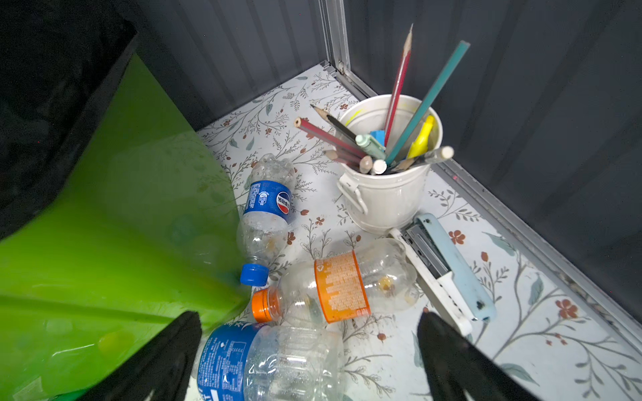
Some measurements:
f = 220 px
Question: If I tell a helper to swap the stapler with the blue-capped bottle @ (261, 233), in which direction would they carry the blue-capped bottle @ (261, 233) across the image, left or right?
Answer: right

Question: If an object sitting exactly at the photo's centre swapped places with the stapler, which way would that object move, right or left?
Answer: right

